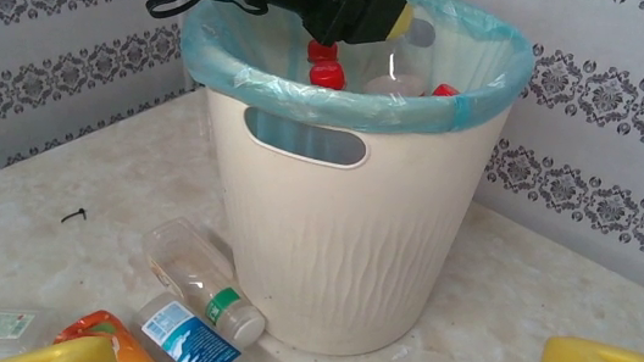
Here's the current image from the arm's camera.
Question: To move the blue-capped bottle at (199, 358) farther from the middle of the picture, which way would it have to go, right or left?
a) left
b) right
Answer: a

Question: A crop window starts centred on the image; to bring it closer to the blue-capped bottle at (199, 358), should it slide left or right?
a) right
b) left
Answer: b

